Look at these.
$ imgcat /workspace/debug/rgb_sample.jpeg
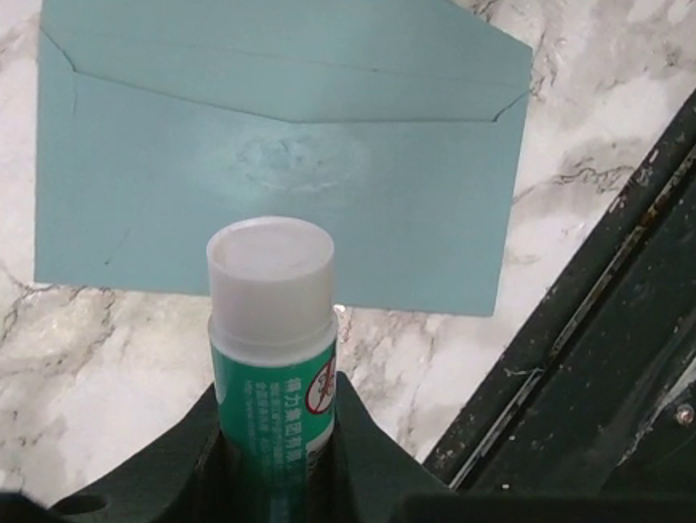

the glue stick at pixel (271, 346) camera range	8.6 centimetres
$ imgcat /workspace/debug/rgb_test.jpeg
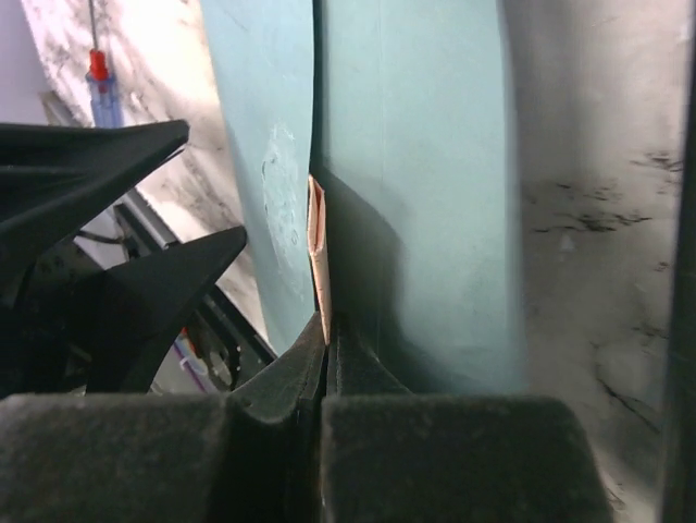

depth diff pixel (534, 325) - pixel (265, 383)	2.9 centimetres
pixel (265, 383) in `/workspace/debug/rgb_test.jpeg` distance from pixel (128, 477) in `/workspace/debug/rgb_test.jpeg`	5.6 centimetres
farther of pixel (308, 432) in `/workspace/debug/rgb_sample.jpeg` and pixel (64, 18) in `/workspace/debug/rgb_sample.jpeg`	pixel (64, 18) in `/workspace/debug/rgb_sample.jpeg`
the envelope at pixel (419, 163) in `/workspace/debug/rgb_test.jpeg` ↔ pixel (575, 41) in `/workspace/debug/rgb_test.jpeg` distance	4.6 centimetres
